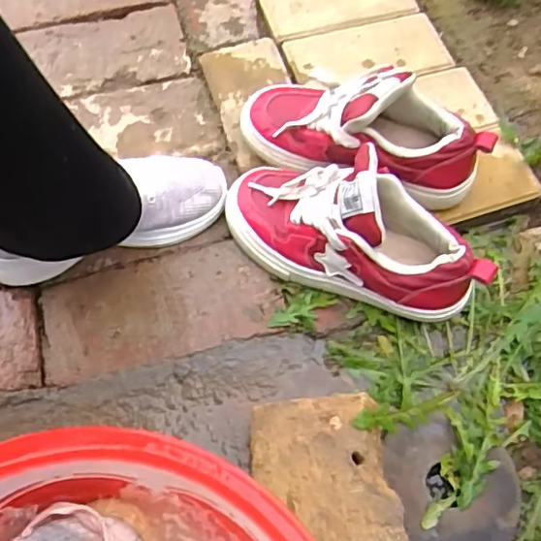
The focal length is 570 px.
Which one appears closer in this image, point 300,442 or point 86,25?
point 300,442

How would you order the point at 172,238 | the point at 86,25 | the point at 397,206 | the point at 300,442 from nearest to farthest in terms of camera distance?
the point at 300,442, the point at 397,206, the point at 172,238, the point at 86,25

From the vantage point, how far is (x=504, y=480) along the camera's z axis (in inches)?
18.79

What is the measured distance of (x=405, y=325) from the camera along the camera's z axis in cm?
55.2

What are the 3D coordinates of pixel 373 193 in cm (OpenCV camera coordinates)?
(8.4, -6.2, 46.4)

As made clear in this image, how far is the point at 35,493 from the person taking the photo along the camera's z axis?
418 millimetres

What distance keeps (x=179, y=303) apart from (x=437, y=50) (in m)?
0.441

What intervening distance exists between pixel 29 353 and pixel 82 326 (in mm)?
53

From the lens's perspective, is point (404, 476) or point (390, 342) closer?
point (404, 476)

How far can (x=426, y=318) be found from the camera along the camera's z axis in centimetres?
53.6

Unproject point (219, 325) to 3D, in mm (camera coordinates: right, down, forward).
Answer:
(-48, 52, 544)

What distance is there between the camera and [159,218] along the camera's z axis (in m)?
0.556

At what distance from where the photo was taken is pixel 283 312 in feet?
1.809

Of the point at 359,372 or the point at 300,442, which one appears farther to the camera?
the point at 359,372

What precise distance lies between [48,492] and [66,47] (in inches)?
20.65

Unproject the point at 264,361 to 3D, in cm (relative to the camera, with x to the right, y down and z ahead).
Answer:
(-0.6, 8.5, 53.7)

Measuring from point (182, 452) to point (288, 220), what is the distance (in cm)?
23.3

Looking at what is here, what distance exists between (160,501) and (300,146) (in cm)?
35.3

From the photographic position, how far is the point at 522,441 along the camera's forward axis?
0.517 meters

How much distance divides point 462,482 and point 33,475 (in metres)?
0.336

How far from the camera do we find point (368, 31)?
706 mm

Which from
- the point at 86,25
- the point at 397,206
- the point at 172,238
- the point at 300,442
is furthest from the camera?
the point at 86,25

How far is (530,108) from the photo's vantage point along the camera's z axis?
0.696 metres
